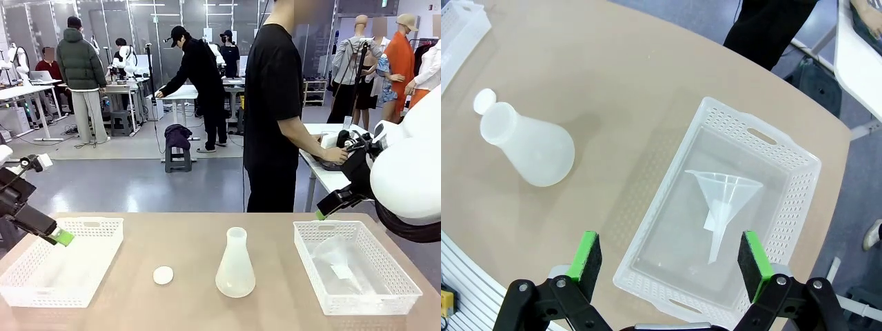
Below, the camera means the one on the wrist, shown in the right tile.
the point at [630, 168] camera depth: 39.4 centimetres
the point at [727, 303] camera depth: 35.8 centimetres
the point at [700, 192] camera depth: 39.3 centimetres
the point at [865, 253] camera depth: 123.3 centimetres
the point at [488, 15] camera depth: 44.6 centimetres
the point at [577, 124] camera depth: 40.4 centimetres
